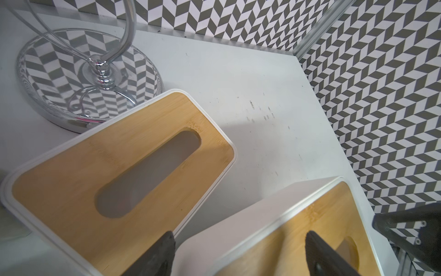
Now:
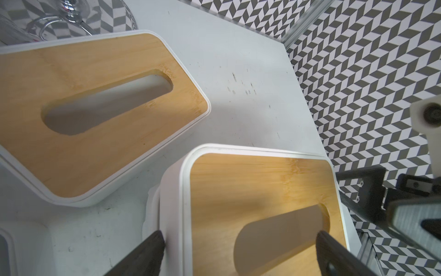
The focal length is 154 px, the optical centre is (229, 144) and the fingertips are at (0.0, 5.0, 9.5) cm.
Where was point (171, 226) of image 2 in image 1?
out of view
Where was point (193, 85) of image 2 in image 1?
[219, 134]
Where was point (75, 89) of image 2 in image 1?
[119, 169]
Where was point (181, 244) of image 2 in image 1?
out of view
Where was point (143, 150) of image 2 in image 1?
[182, 217]
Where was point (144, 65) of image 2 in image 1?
[174, 126]
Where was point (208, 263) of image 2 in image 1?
out of view
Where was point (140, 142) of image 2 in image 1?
[178, 208]
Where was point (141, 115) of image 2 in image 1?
[176, 180]
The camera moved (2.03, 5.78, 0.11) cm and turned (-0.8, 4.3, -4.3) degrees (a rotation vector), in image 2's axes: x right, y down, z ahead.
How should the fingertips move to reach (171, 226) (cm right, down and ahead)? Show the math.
Match in image 1: out of view, so can't triangulate
Estimated depth ≈ 8.5 cm
Right of the camera ≈ -3.2 cm
Down from the camera ≈ 4.3 cm
From the fingertips = (right, down, depth) - fingertips = (-3.2, 4.3, 8.5) - (0.0, 5.0, 9.5) = (-3.2, -0.7, -1.0) cm
Between the fingers? maybe
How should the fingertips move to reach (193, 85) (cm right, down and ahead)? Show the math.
Match in image 1: (219, 134)
Lens distortion: small, but non-square pixels can throw off triangulation
Estimated depth ≈ 21.7 cm
Right of the camera ≈ -5.1 cm
Down from the camera ≈ -7.7 cm
From the fingertips = (right, down, depth) - fingertips = (-5.1, -7.7, 21.7) - (0.0, 5.0, 9.5) = (-5.1, -12.7, 12.2) cm
Between the fingers? no
